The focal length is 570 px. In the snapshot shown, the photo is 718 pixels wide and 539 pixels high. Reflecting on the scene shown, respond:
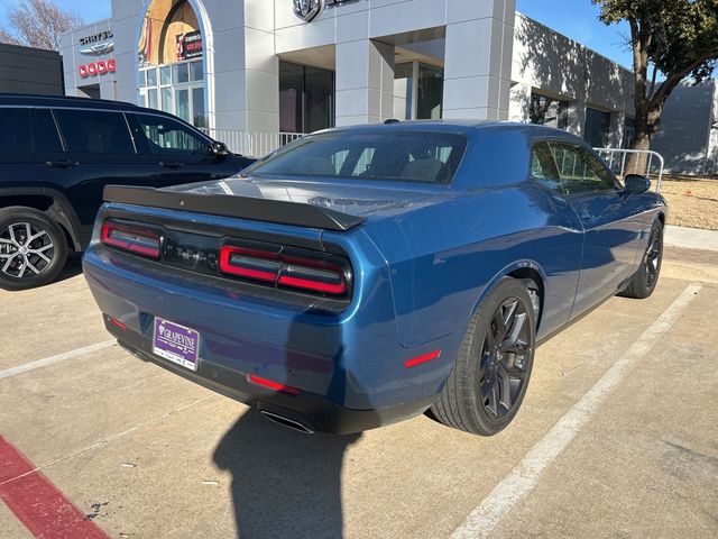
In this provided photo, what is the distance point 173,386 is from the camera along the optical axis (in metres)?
3.47

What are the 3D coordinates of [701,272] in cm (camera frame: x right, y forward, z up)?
(395, 656, -3)

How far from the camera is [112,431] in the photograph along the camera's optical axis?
2.95m

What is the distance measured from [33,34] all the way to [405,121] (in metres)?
58.1

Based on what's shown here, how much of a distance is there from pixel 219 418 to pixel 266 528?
0.96 m

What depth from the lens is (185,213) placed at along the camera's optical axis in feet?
8.52

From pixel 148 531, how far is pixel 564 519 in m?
1.65

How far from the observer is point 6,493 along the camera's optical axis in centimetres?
243

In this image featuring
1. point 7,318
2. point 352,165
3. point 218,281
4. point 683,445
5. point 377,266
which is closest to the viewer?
point 377,266

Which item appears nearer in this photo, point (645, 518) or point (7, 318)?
point (645, 518)

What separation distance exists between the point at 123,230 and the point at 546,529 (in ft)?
8.00

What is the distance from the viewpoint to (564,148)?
12.8 feet

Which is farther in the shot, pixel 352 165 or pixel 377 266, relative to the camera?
pixel 352 165

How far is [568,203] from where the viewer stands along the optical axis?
3498 mm

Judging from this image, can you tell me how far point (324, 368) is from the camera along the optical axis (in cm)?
207

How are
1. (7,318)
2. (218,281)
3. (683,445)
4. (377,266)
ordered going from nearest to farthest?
(377,266), (218,281), (683,445), (7,318)

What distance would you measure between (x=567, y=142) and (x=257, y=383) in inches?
112

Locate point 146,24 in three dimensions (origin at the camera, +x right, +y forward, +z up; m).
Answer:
(-7.30, 19.53, 8.42)

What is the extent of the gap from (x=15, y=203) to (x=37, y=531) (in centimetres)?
434

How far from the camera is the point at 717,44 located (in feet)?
52.7

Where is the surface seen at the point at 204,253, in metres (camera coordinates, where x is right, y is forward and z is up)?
(-0.68, 2.51, 0.07)

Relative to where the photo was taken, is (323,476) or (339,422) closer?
(339,422)

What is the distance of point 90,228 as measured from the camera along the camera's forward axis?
587 centimetres
